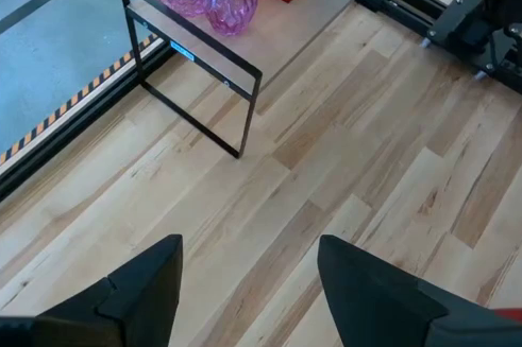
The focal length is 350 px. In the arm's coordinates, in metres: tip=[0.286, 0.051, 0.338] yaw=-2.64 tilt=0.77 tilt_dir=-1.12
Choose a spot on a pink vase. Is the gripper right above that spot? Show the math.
Pink vase: at (230, 17)
Going straight down, the gripper lands at: (220, 321)
Error right in the image ≈ 0.005 m
Error up in the image ≈ 0.306 m
Image right, in the arm's axes = (cos(yaw), sin(yaw)) = (cos(-2.64), sin(-2.64)) = (-0.877, -0.481)
Image up, in the arm's axes = (-sin(yaw), cos(yaw)) = (0.481, -0.877)
Move = error right × image right + error up × image up = 0.005 × (-0.877, -0.481) + 0.306 × (0.481, -0.877) = (0.143, -0.271) m
New position = tip + move = (0.286, 0.051) + (0.143, -0.271) = (0.429, -0.220) m
Length of the move = √(0.143² + (-0.271)²) = 0.306 m
Lined up (within 0.02 m)? 0.306 ≥ 0.02, so no
